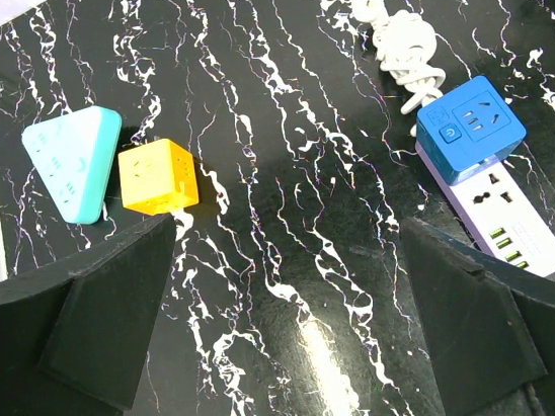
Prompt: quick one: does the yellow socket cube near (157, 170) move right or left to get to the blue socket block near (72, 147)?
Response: left

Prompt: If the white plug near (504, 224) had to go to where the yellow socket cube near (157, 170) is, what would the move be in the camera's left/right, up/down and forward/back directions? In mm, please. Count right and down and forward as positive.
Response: (-313, -46, 63)

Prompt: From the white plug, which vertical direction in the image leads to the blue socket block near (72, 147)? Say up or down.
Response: up

